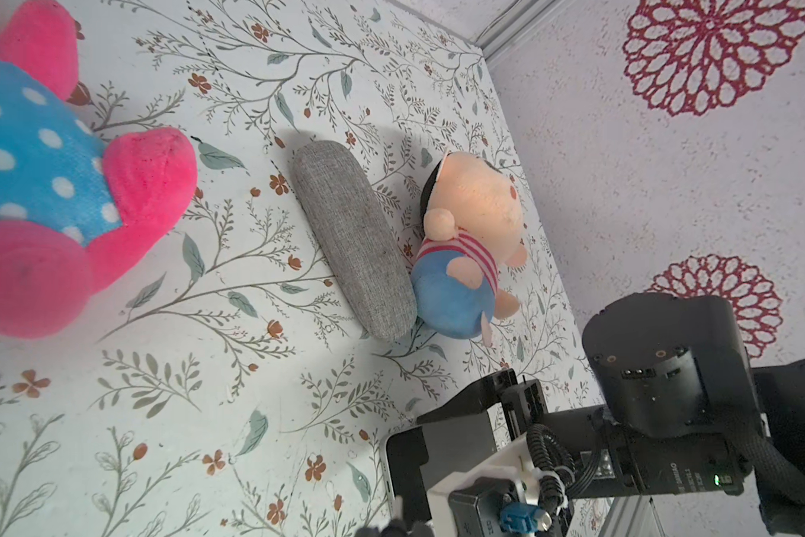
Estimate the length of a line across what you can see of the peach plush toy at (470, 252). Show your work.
True size ≈ 15.5 cm
Edge pixels: (459, 337), (483, 161)
Size in pixels = √((483 − 459)² + (337 − 161)²) = 178 px
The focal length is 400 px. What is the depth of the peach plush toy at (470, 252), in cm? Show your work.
Depth = focal length × true size / size in pixels = 400 × 15.5 / 178 = 34.8 cm
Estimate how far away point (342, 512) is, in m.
0.27
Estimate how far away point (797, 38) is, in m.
0.49
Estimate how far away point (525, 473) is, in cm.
22.8
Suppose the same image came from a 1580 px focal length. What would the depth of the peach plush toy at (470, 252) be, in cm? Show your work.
Depth = focal length × true size / size in pixels = 1580 × 15.5 / 178 = 137.6 cm
